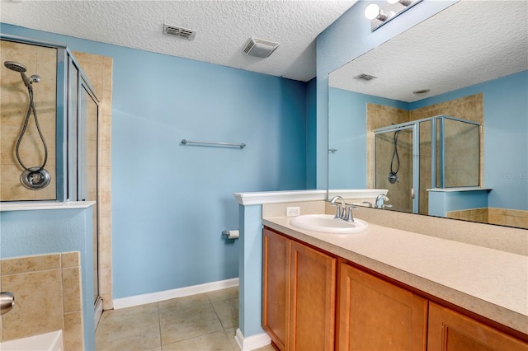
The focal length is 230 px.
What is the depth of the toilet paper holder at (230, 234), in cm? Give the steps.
Edge pixels: (222, 234), (239, 233)
True size ≈ 17.8 cm
Size in pixels = sqrt((239 - 222)^2 + (234 - 233)^2) = 17 px
Depth = focal length * true size / size in pixels = 230 * 17.8 / 17 = 240.8 cm
